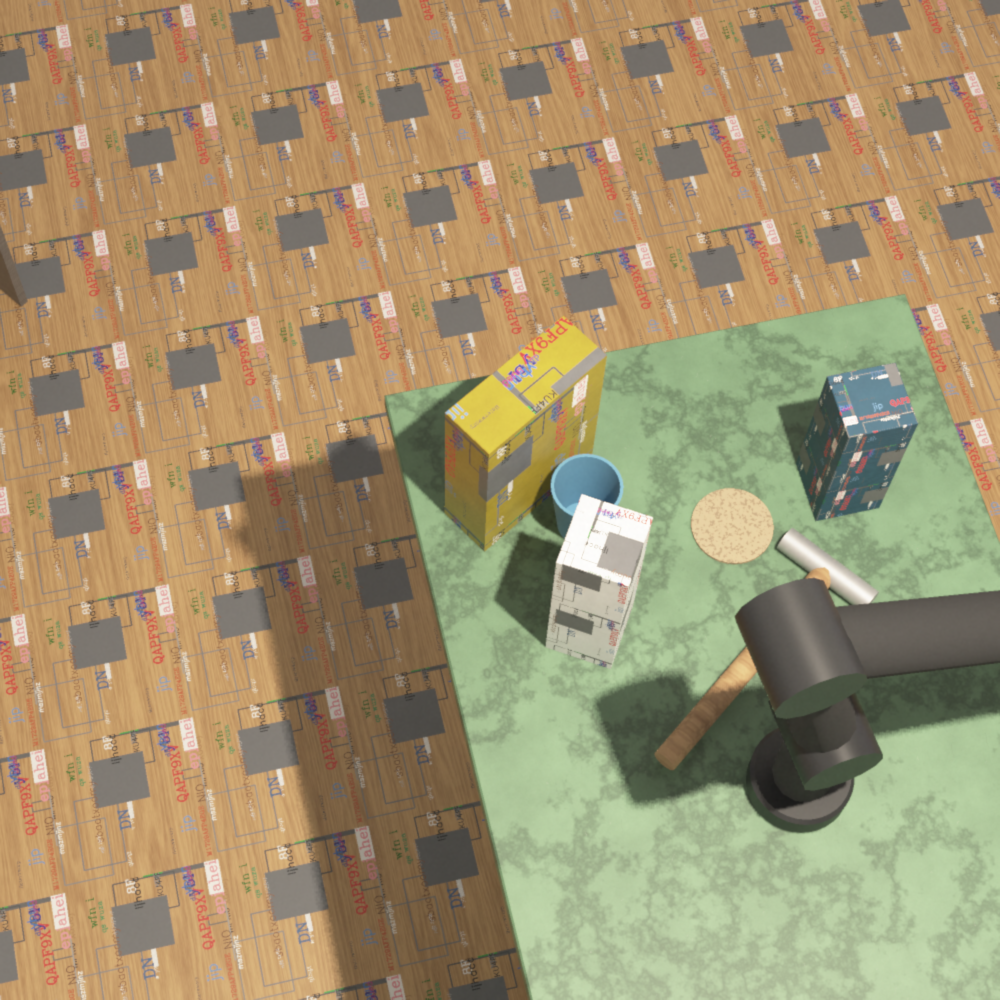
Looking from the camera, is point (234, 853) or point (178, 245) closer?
point (234, 853)

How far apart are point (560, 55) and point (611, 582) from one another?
1.725 meters

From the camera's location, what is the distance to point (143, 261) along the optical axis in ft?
10.265

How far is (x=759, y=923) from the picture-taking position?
6.196 ft

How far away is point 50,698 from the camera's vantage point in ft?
9.214

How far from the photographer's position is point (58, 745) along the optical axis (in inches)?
109.38

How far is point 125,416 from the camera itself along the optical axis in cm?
300.8

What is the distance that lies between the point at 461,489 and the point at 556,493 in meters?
0.103

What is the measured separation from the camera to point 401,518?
2945 millimetres

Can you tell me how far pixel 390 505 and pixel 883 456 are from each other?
1131 mm

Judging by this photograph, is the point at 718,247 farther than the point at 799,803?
Yes

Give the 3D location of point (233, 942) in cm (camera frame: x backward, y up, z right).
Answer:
(-266.5, -59.6, -35.9)

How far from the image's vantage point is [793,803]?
1.905 meters

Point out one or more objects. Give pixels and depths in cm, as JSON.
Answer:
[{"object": "box", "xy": [855, 441], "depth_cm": 191.6}]

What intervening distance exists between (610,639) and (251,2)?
5.947ft

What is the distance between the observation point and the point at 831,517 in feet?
6.809

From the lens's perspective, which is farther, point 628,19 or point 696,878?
point 628,19

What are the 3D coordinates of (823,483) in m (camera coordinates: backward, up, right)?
(-2.017, 0.017, 0.330)
